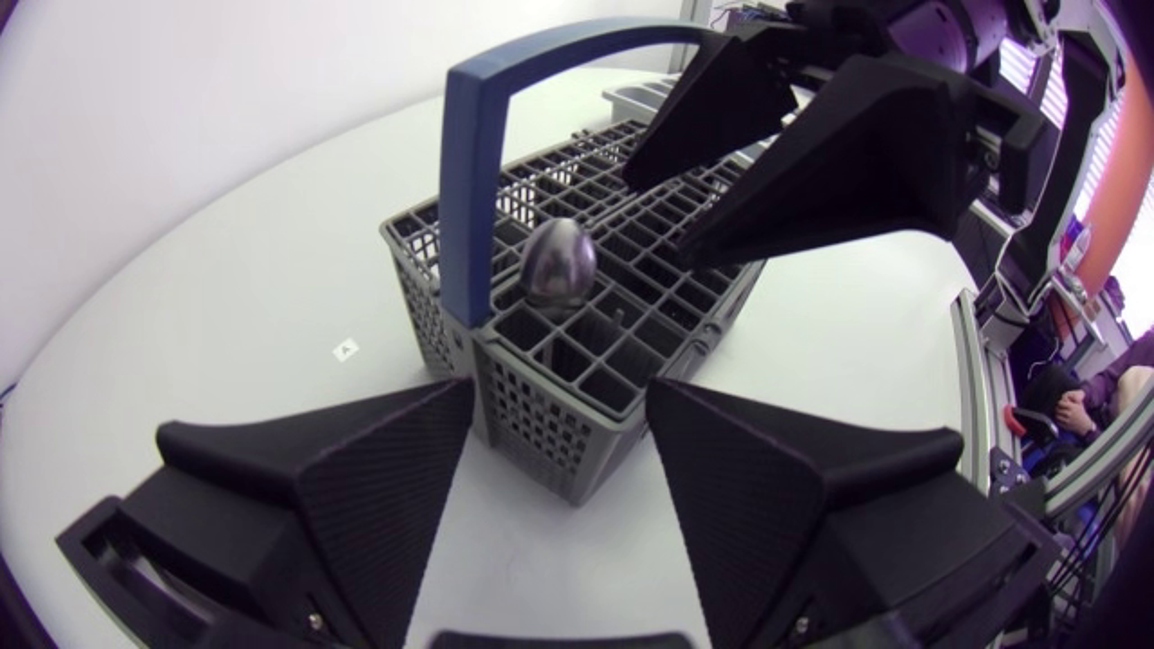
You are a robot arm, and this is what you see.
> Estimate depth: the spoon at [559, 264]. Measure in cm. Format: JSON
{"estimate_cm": 14.7}
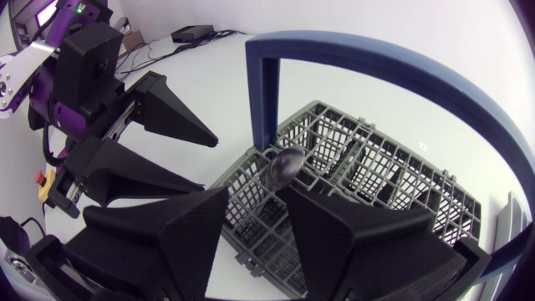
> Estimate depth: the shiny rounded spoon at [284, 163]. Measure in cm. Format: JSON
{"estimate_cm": 14.0}
